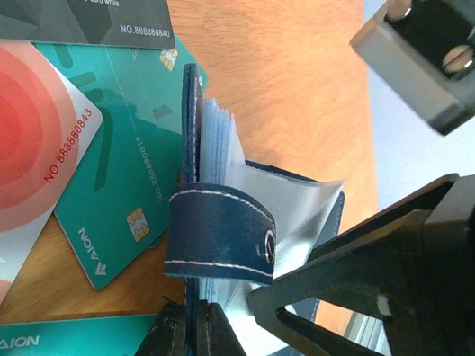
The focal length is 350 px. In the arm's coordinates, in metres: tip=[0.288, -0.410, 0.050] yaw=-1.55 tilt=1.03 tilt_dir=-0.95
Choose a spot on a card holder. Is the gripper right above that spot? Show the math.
Card holder: pixel (222, 236)
Spot straight below the gripper: (100, 302)
Error right in the image ≈ -0.009 m, after correcting for the viewing angle (in raw pixels, the point is right of the landing spot)
Error up in the image ≈ 0.024 m
Image right, in the arm's axes = (cos(yaw), sin(yaw)) = (cos(-1.55), sin(-1.55)) = (0.021, -1.000)
Image up, in the arm's axes = (-sin(yaw), cos(yaw)) = (1.000, 0.021)
Move = error right × image right + error up × image up = -0.009 × (0.021, -1.000) + 0.024 × (1.000, 0.021) = (0.024, 0.010) m
Target = tip + move = (0.288, -0.410) + (0.024, 0.010) = (0.312, -0.400) m
Distance to move = √(0.024² + 0.010²) = 0.026 m
Lined up (within 0.02 m)? 0.026 ≥ 0.02, so no
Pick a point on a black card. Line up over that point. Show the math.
Black card: pixel (129, 16)
Spot straight below the gripper: (100, 302)
Error right in the image ≈ 0.006 m
Error up in the image ≈ 0.100 m
Image right, in the arm's axes = (cos(yaw), sin(yaw)) = (cos(-1.55), sin(-1.55)) = (0.021, -1.000)
Image up, in the arm's axes = (-sin(yaw), cos(yaw)) = (1.000, 0.021)
Move = error right × image right + error up × image up = 0.006 × (0.021, -1.000) + 0.100 × (1.000, 0.021) = (0.100, -0.004) m
Target = tip + move = (0.288, -0.410) + (0.100, -0.004) = (0.388, -0.414) m
Distance to move = √(0.100² + (-0.004)²) = 0.100 m
Lined up before moving (within 0.02 m)? 0.100 ≥ 0.02, so no
